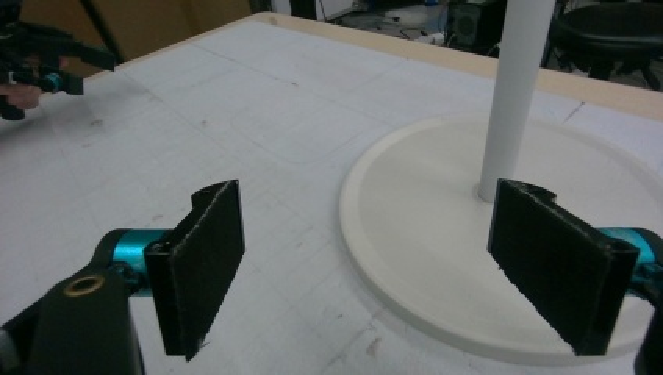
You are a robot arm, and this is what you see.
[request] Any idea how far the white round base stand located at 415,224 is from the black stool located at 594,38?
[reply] Close to 96.9 centimeters.
